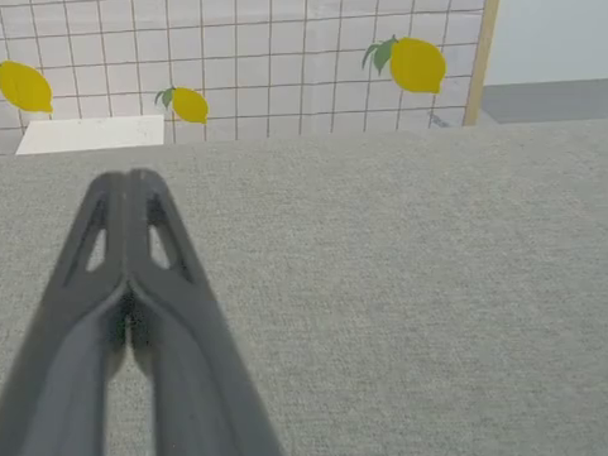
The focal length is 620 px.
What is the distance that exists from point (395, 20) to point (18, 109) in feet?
1.93

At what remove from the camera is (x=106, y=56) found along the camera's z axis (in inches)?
34.88

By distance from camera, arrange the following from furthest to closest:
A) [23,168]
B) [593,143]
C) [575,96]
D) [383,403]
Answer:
[575,96] → [593,143] → [23,168] → [383,403]

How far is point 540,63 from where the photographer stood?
1.24 m

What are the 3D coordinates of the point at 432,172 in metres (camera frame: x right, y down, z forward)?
(0.076, -0.036, 0.425)

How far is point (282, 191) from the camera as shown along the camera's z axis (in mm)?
396

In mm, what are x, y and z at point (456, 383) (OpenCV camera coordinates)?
(57, 61, 284)

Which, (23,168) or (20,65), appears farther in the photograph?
(20,65)

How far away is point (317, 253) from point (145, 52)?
2.160 feet

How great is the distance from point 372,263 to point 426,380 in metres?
0.07

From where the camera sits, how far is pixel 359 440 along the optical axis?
0.26 m

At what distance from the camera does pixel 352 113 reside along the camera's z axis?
1.02 metres

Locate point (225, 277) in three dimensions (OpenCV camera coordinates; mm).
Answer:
(-40, 25, 324)

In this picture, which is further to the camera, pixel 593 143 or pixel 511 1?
pixel 511 1

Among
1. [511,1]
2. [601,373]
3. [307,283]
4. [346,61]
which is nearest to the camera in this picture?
[601,373]

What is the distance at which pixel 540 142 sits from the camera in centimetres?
47.2

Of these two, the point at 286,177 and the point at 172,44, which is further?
the point at 172,44

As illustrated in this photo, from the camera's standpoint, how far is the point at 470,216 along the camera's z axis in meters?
0.38

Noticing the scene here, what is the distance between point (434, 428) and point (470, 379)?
3.1 centimetres

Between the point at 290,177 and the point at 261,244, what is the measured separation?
0.08 metres

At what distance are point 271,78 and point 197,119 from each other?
0.427 ft

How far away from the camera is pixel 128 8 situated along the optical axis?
850 millimetres

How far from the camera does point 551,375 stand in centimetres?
29.3
